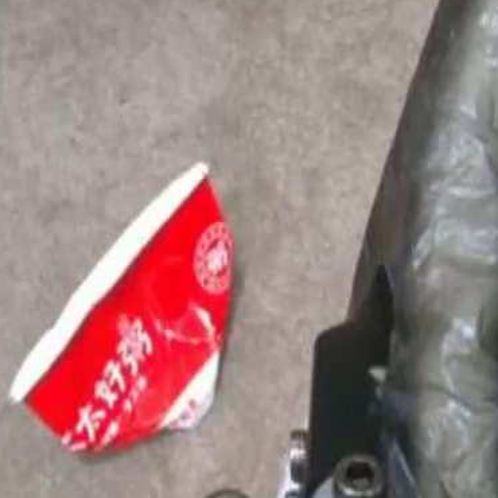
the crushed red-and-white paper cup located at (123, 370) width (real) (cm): 9.9
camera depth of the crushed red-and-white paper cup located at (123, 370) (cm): 43.5
